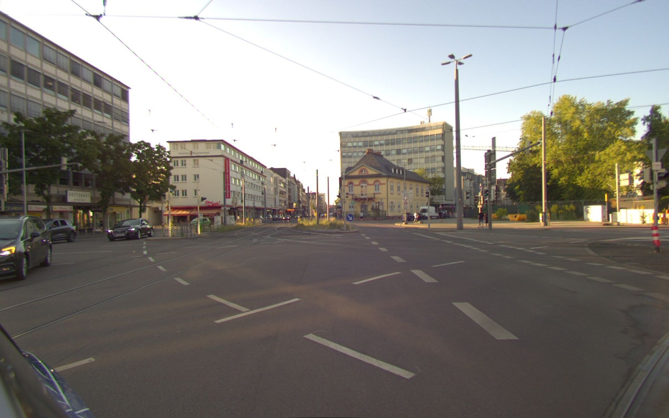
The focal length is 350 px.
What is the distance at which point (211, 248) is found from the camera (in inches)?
649

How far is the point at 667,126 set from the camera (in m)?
58.4

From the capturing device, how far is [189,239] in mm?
22996

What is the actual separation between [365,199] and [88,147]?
49371mm

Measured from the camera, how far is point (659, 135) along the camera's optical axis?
58.6 m

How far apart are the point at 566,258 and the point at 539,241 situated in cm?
623

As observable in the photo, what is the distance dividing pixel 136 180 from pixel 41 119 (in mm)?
11961

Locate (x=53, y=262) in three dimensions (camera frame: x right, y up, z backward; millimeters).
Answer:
(-9444, -1802, -11891)

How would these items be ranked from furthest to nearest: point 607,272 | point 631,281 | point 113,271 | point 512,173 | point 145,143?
point 512,173
point 145,143
point 113,271
point 607,272
point 631,281

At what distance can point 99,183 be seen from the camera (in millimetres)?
40249

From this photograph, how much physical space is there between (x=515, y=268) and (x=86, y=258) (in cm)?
1446

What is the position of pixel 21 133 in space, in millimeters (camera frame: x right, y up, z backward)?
(-27310, 6362, -30803)

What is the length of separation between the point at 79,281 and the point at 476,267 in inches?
378

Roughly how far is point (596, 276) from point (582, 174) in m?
66.8

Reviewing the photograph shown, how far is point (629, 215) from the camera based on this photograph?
1410 inches

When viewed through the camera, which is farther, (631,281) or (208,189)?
(208,189)

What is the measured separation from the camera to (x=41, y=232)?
33.1ft

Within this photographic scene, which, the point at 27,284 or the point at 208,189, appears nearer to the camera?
the point at 27,284

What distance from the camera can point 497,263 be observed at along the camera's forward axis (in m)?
9.19

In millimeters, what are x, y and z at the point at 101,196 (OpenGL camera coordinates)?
(-23885, 1114, -36450)

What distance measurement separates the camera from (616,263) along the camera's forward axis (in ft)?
29.2

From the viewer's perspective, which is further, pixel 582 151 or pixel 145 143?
pixel 582 151

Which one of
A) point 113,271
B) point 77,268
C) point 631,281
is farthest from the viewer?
point 77,268
